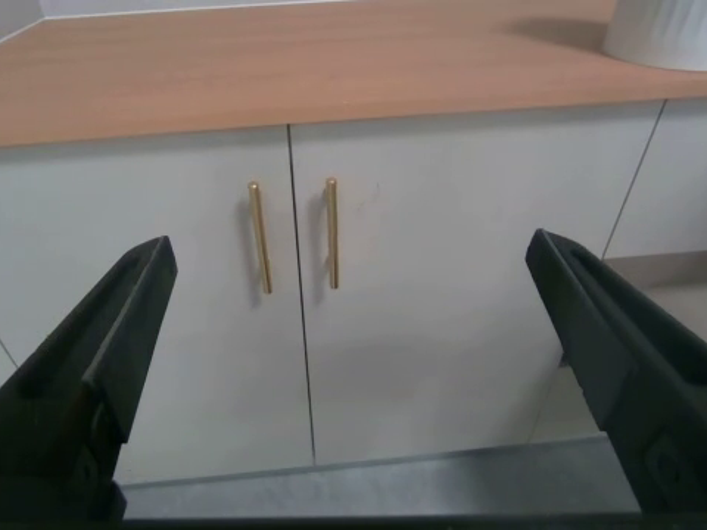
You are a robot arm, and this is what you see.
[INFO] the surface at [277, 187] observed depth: 20.4 inches
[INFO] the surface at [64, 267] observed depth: 20.8 inches
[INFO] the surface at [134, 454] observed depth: 30.9 inches
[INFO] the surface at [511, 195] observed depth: 23.0 inches
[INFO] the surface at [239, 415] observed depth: 30.4 inches
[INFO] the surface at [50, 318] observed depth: 22.3 inches
